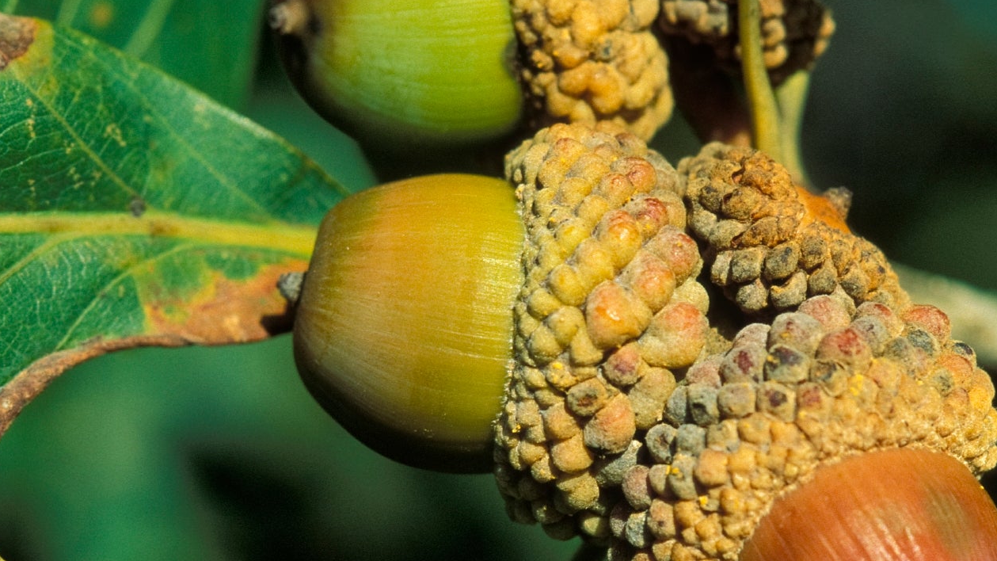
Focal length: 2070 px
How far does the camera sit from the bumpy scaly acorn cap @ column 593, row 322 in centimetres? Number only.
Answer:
10.6
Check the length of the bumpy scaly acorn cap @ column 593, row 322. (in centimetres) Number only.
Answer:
2.1
